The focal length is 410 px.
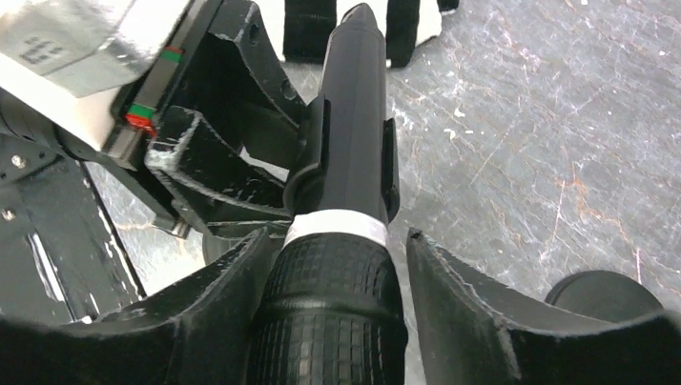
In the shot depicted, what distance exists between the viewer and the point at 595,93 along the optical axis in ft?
1.387

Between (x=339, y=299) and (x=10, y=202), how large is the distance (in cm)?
43.4

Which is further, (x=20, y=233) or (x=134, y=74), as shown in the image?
(x=20, y=233)

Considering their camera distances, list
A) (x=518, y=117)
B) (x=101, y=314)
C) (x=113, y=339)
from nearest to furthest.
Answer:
(x=113, y=339) → (x=101, y=314) → (x=518, y=117)

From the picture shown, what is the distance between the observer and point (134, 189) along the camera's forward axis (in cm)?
16.6

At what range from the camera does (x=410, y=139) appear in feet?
1.356

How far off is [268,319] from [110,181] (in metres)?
0.366

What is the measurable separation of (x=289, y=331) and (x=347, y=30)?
16.2 centimetres

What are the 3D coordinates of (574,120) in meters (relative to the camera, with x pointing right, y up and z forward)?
(0.238, 0.073, 0.415)

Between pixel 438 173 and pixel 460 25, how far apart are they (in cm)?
17.5

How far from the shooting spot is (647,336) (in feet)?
0.133

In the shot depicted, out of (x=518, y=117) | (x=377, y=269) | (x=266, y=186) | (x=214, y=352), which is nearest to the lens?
(x=214, y=352)

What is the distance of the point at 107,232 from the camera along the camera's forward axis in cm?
39.4

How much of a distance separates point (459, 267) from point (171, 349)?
2.75 inches

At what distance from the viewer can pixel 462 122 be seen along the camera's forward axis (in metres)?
0.417

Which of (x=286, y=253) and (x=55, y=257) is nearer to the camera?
(x=286, y=253)

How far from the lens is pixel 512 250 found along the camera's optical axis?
1.253ft

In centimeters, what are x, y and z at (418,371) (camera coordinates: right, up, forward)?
(6.7, -15.5, 35.6)

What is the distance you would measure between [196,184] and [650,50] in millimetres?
504

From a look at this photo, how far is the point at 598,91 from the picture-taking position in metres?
0.423

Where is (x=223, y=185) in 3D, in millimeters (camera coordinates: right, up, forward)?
(-44, 3, 155)

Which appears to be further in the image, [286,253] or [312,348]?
[286,253]

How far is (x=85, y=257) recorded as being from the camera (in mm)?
387
